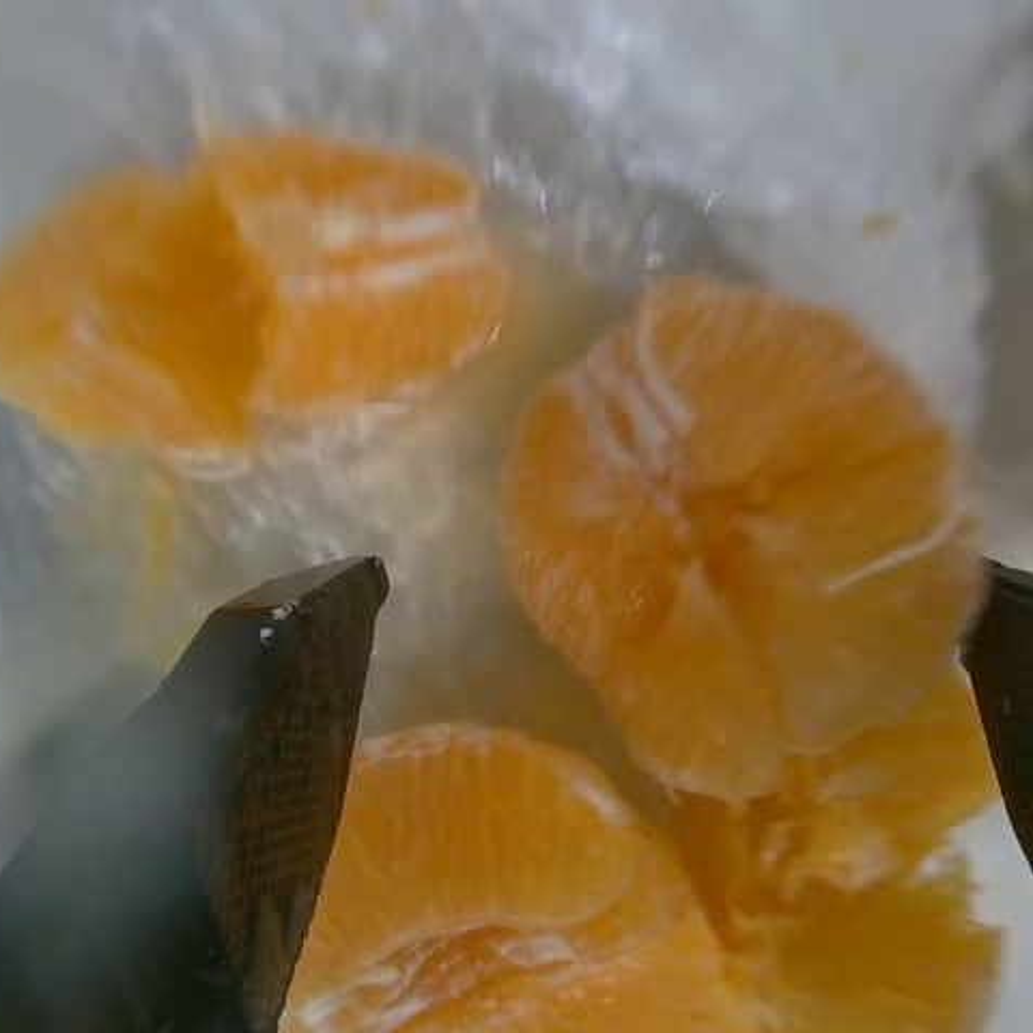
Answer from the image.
Across, is the orange segments @ (737, 530) bigger than 7 cm? Answer yes or no.
No

